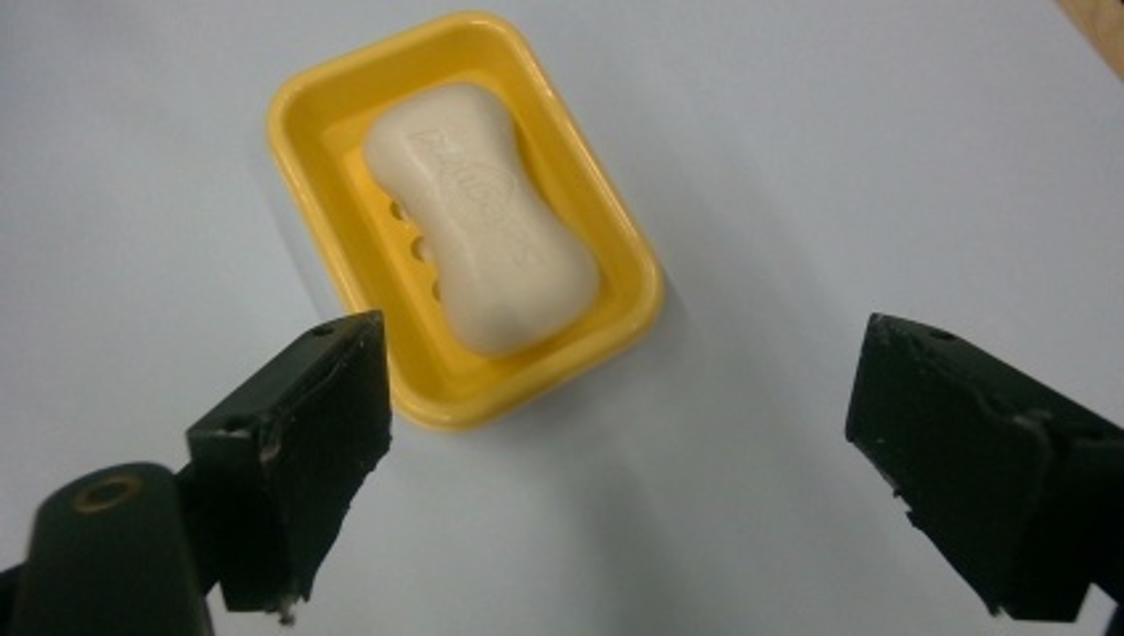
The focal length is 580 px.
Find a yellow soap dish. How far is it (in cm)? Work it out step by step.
Pixel: (454, 388)
Edges: (332, 278), (588, 150)
Apparent size = √((588 − 332)² + (278 − 150)²) = 286 px
Real size ≈ 9.2 cm
Depth = focal length × real size ÷ apparent size = 580 × 9.2 ÷ 286 = 18.7 cm
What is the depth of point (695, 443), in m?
0.210
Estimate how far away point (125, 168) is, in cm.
21.5
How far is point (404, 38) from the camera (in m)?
0.196
